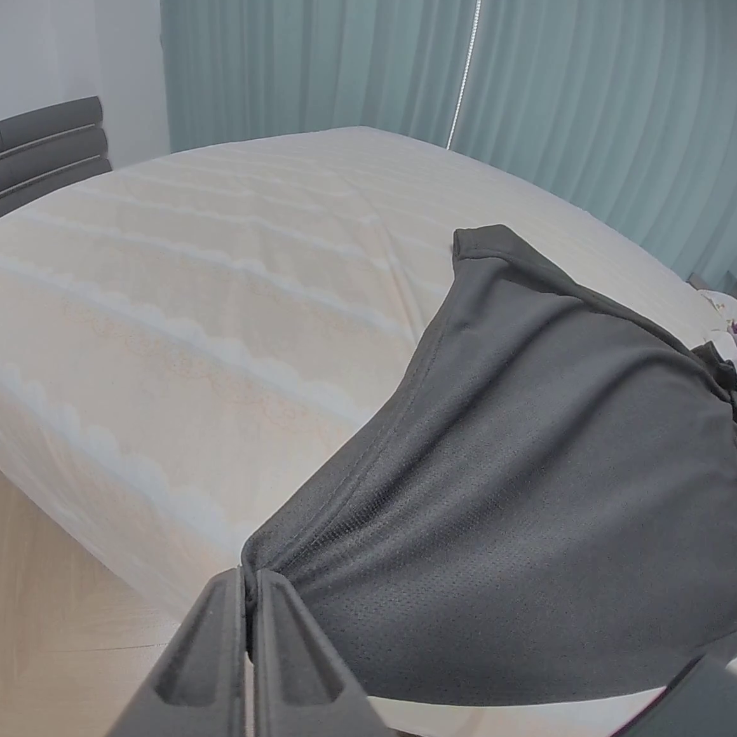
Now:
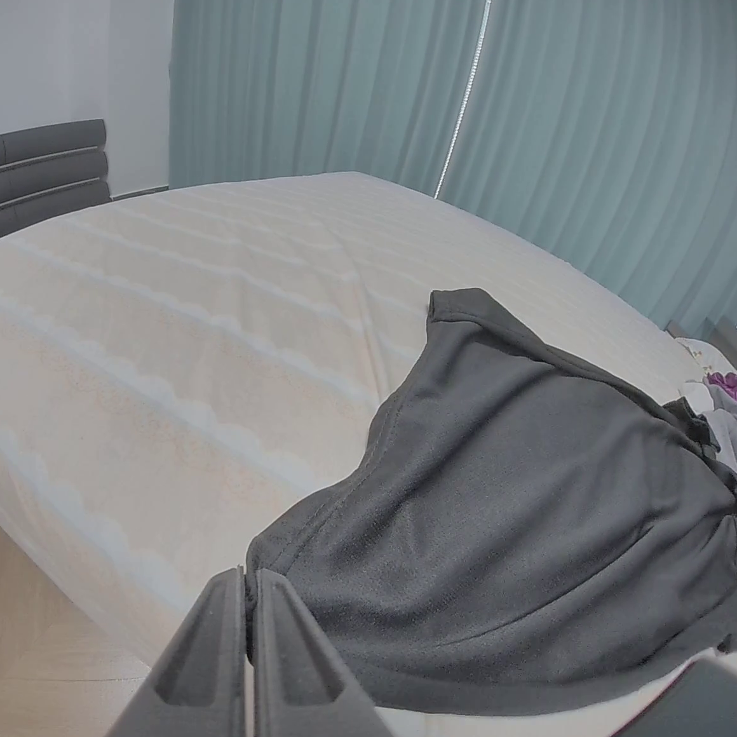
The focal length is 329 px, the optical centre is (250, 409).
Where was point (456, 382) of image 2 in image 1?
[488, 314]
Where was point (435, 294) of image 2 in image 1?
[459, 232]
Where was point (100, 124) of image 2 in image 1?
[95, 102]
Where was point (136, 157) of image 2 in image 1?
[135, 134]
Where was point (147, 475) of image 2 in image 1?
[184, 412]
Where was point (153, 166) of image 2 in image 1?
[153, 141]
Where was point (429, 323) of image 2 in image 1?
[456, 261]
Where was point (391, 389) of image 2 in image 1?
[426, 320]
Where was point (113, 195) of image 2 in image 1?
[117, 168]
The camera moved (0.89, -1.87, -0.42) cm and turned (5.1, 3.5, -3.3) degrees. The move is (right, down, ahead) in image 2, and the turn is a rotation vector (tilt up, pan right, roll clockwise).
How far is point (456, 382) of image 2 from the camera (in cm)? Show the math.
Match in image 1: (488, 314)
Lens distortion: too large to triangulate
Estimated depth ≈ 20.6 cm
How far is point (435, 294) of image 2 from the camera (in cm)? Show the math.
Match in image 1: (459, 232)
Lens distortion: too large to triangulate
Estimated depth ≈ 28.1 cm
